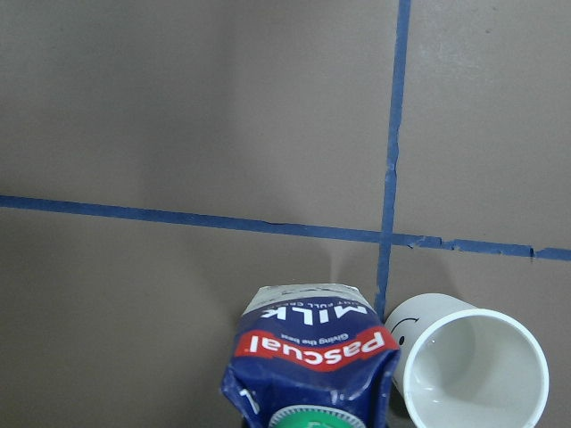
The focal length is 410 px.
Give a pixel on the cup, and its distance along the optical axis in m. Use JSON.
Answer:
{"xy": [472, 365], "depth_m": 0.342}

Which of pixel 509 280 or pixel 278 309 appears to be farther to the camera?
pixel 509 280

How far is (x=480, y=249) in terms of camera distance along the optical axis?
14.02 inches

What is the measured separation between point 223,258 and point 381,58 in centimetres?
21.9

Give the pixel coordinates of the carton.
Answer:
(312, 358)

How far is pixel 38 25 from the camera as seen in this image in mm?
355

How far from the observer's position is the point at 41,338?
35.2 centimetres

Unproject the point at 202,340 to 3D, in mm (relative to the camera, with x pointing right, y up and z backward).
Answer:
(-71, -105, -353)

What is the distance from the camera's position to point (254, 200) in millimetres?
355

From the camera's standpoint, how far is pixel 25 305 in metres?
0.35

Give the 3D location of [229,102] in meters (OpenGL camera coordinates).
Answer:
(-0.048, 0.098, -0.355)

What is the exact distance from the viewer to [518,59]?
1.174ft

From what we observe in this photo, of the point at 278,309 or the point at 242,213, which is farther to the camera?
the point at 242,213

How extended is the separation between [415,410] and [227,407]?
0.16 metres

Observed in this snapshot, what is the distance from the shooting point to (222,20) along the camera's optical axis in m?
0.36

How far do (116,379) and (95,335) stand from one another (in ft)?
0.14

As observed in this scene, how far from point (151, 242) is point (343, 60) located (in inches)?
8.93

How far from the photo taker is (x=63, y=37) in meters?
0.35
